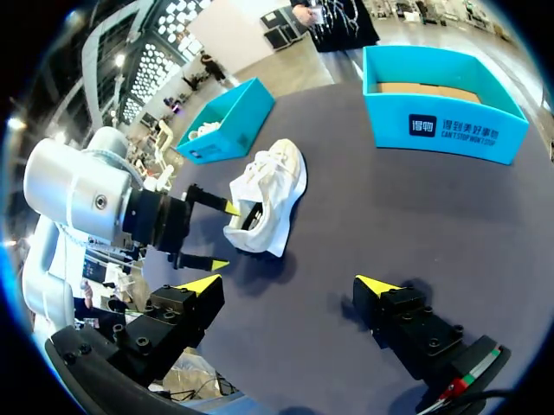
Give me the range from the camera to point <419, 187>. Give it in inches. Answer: 11.0
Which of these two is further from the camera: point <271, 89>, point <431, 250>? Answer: point <271, 89>
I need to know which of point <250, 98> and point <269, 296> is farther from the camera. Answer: point <250, 98>
